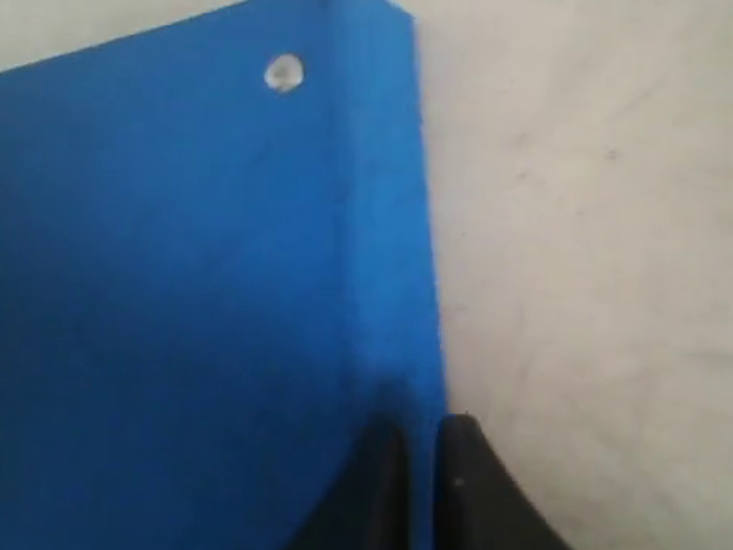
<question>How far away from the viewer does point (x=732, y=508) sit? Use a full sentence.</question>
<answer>Seen from the camera, point (x=732, y=508) lies at a depth of 11.3 centimeters.</answer>
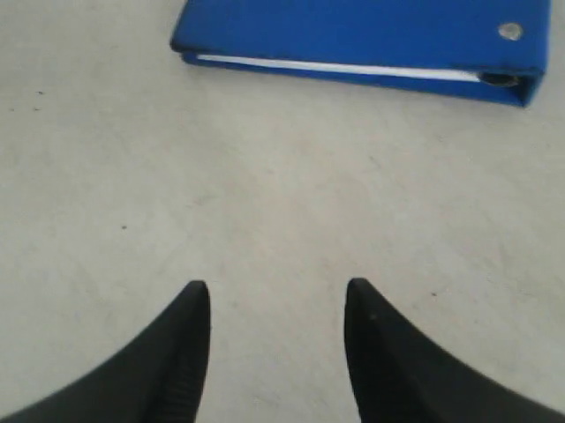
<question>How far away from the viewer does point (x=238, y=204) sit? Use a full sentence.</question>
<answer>Seen from the camera, point (x=238, y=204) lies at a depth of 17.2 centimeters.</answer>
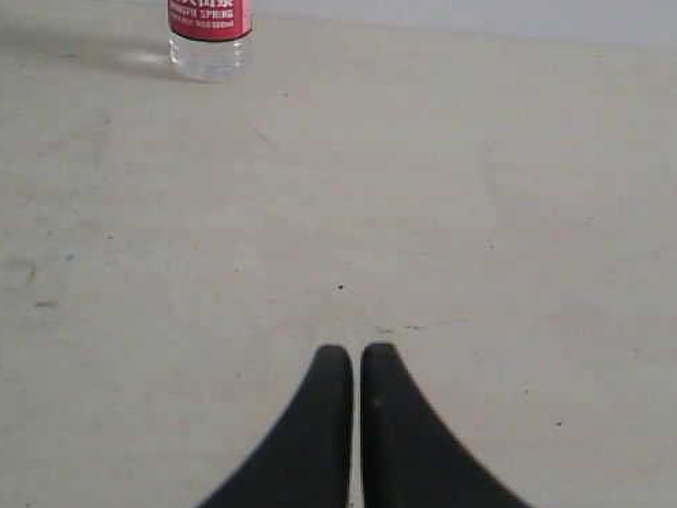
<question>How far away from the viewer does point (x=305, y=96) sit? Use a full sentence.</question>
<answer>Seen from the camera, point (x=305, y=96) lies at a depth of 53.0 centimeters.</answer>
